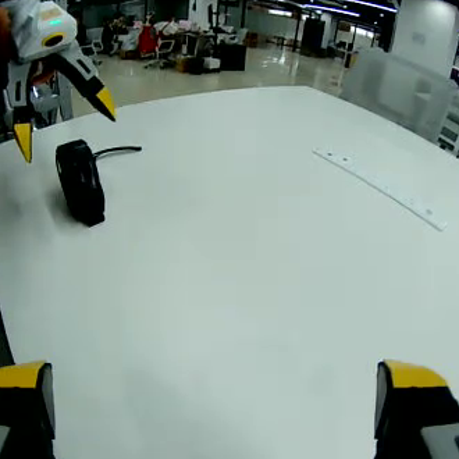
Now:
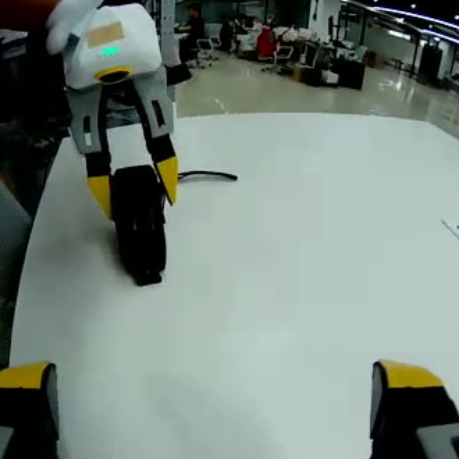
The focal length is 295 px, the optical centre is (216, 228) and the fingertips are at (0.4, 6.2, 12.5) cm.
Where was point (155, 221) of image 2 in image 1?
[94, 178]
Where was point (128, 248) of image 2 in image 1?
[75, 199]
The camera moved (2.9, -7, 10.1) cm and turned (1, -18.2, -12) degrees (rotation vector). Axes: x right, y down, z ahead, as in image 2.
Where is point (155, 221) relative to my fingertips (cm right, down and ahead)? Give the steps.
In image 1: (94, 178)
Lens distortion: too large to triangulate
Depth ≈ 25.4 cm
Right of the camera = (x − centre x) × depth / focal length = (155 − 216) × 25.4 / 295 = -5.3 cm
Down from the camera = (y − centre y) × depth / focal length = (221 − 228) × 25.4 / 295 = -0.6 cm
Offset = (right, down, depth) − fingertips = (-5.3, -0.6, 25.4) − (0.4, 6.2, 12.5) = (-5.7, -6.8, 12.9) cm
If I closed now, would that point be between the fingertips? no
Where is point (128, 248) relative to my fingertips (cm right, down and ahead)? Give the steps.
In image 1: (75, 199)
Lens distortion: too large to triangulate
Depth ≈ 26.0 cm
Right of the camera ≈ -8.0 cm
Down from the camera ≈ 1.8 cm
Offset = (right, down, depth) − fingertips = (-8.0, 1.8, 26.0) − (0.4, 6.2, 12.5) = (-8.4, -4.4, 13.5) cm
If I closed now, would that point be between the fingertips? no
